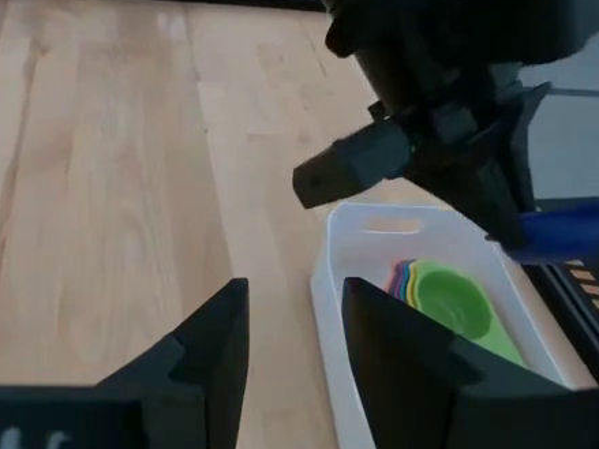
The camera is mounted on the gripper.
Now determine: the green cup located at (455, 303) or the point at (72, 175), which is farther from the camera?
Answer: point at (72, 175)
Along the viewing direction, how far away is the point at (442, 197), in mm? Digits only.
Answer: 233
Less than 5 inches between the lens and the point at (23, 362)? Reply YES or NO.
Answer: NO
